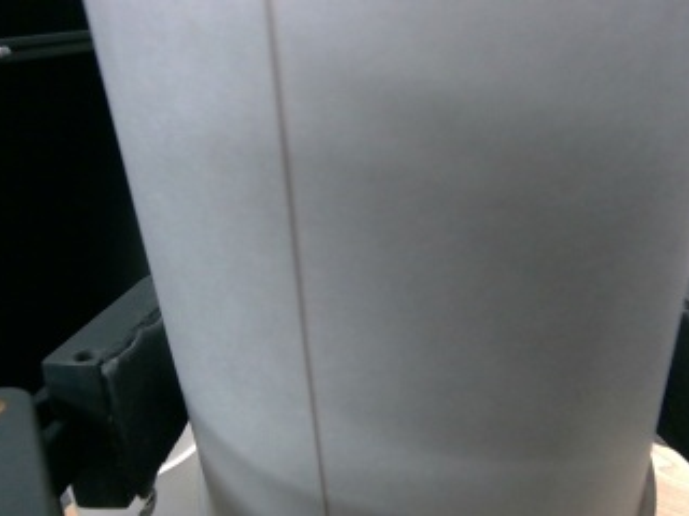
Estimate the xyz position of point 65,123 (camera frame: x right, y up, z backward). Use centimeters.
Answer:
(-55.7, 27.0, -96.4)

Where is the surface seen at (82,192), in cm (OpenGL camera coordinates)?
(-55.3, 14.0, -102.1)

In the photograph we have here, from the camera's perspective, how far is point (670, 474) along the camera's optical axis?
0.370 m

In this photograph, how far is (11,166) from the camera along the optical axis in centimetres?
90.5

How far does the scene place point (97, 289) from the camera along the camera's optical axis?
1083mm

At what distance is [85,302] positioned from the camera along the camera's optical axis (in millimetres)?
1064

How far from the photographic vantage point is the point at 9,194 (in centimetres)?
91.1

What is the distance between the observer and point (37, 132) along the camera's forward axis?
928 mm

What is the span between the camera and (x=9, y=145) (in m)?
0.894

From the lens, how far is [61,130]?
37.78 inches

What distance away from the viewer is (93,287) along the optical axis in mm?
1074
